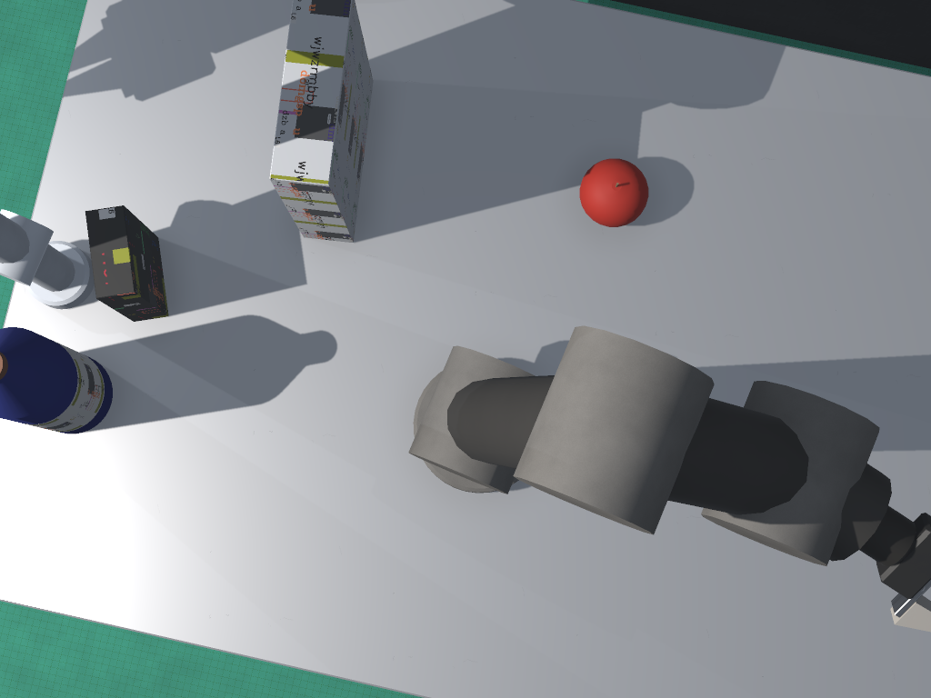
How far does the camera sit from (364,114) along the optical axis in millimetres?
1726

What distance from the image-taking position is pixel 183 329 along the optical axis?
1758 mm

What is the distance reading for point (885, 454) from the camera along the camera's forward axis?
1.74 m

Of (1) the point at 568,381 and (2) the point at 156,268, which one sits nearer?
(1) the point at 568,381

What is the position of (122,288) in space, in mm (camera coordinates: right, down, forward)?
(-340, -60, 1585)

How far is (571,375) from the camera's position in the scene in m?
1.14

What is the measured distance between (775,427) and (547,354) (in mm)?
536

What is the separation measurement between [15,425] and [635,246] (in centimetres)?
70.8

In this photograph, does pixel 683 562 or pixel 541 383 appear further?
pixel 683 562

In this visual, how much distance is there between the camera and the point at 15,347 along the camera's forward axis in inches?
58.49

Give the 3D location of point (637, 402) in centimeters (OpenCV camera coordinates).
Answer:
(12.0, 3.7, 110.9)

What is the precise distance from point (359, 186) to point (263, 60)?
183 mm

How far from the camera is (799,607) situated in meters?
1.72

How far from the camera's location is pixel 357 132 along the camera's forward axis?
5.513ft

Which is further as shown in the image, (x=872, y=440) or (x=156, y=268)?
(x=156, y=268)

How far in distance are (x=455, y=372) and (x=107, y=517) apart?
433mm

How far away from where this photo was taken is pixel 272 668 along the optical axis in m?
2.62
